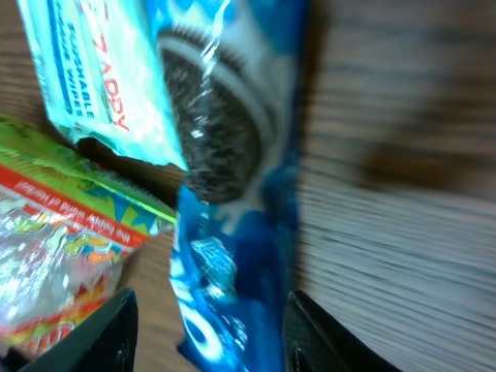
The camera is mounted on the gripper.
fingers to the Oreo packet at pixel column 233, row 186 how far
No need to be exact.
4 cm

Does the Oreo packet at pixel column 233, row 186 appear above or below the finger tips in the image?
above

